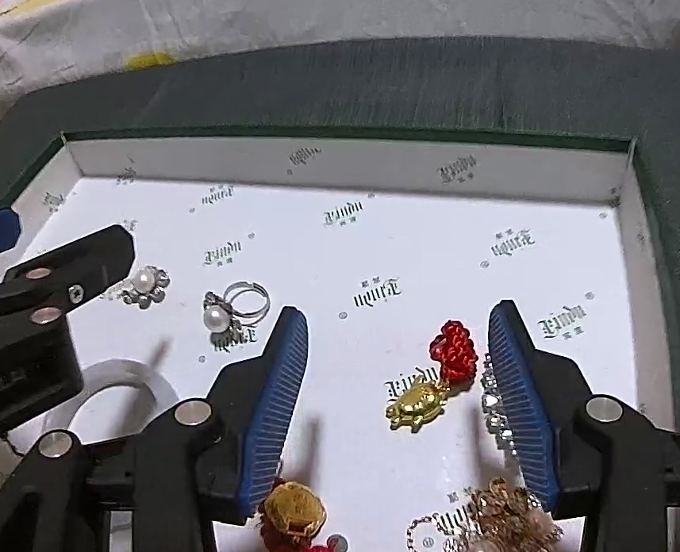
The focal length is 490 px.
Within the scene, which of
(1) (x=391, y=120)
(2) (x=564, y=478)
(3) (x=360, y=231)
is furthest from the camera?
(1) (x=391, y=120)

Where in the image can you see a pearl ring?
(233, 304)

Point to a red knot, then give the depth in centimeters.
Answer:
(453, 352), 15.7 centimeters

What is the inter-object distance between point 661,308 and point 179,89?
0.394 meters

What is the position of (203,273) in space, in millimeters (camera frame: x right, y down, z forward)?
(-62, 0, 216)

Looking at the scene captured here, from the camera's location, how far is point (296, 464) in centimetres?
15.4

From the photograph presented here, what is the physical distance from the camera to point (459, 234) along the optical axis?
0.656 ft

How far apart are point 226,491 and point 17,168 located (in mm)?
404

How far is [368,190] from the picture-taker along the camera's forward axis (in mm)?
227

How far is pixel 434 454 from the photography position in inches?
5.78

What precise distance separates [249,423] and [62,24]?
0.618 metres

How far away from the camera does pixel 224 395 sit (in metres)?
0.091

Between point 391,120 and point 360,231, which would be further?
point 391,120

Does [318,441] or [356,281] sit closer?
[318,441]

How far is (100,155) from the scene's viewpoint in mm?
273

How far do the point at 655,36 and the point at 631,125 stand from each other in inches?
5.70

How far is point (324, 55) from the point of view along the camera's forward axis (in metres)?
0.368

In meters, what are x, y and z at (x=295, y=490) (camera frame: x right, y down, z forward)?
(-0.015, 0.065, 0.136)

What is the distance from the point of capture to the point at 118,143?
260mm
